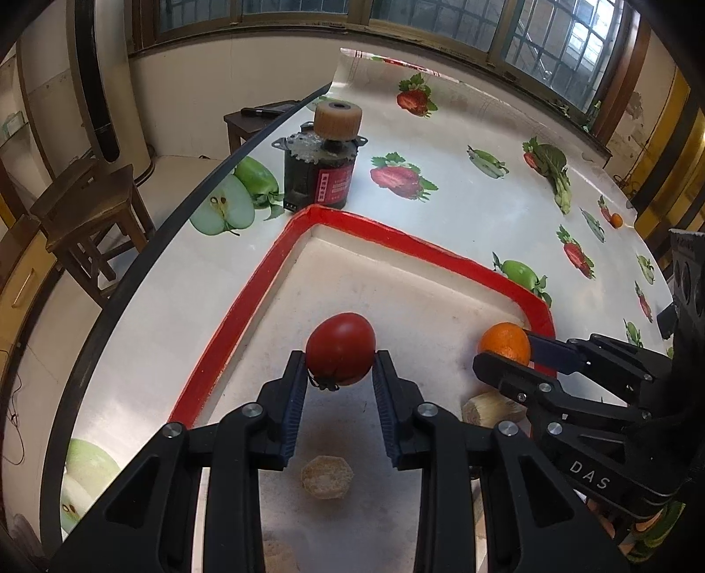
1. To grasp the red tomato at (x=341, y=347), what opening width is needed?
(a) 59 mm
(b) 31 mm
(b)
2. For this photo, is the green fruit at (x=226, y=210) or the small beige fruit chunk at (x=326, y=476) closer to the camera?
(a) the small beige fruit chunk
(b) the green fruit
(a)
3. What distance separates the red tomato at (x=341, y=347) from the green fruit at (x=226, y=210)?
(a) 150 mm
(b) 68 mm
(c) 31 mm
(a)
